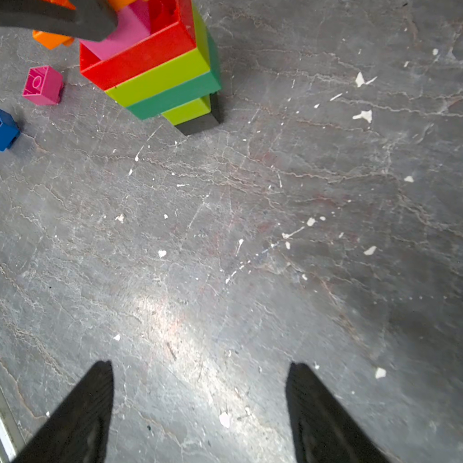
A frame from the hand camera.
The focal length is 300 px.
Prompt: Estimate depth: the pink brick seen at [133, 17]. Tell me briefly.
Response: Looks like 143 millimeters.

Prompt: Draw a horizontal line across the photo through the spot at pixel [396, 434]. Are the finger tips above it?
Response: Yes.

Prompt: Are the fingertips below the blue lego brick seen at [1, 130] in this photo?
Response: Yes.

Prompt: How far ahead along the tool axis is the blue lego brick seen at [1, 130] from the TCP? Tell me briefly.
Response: 269 millimeters or so.

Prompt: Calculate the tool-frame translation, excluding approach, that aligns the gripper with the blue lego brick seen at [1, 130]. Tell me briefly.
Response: Just 227 millimeters to the left and 4 millimeters up.

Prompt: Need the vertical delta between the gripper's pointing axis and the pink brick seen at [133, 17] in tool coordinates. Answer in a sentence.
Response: Jog 96 millimeters up.

